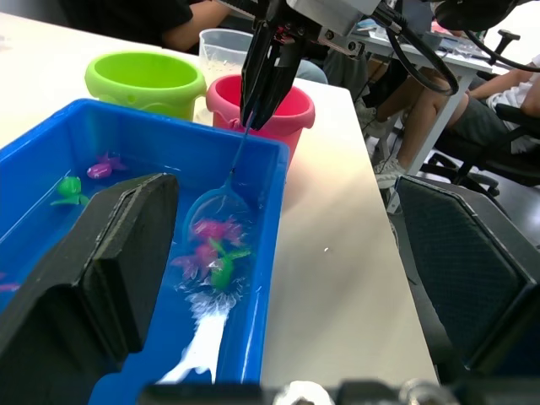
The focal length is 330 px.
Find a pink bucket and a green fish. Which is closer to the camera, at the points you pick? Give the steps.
Pink bucket: pixel (220, 99), depth ≈ 30.3 cm
Green fish: pixel (68, 189), depth ≈ 26.9 cm
Compare the depths: 26.9 < 30.3
Closer to the camera: green fish
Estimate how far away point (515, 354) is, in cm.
6.0
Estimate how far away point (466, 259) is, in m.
0.067
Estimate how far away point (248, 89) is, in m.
0.238
